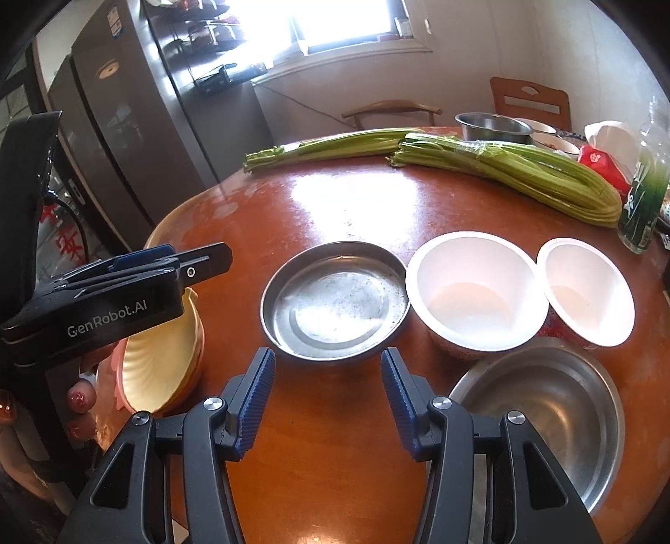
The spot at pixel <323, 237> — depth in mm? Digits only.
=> 323
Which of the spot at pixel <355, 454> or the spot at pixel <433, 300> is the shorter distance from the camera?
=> spot at pixel <355, 454>
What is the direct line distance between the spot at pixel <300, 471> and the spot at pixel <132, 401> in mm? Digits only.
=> 187
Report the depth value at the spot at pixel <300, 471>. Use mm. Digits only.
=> 150
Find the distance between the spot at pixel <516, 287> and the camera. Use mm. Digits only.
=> 169
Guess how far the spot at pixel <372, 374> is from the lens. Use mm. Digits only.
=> 191
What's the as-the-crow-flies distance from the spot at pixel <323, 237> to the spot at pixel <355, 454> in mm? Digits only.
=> 249
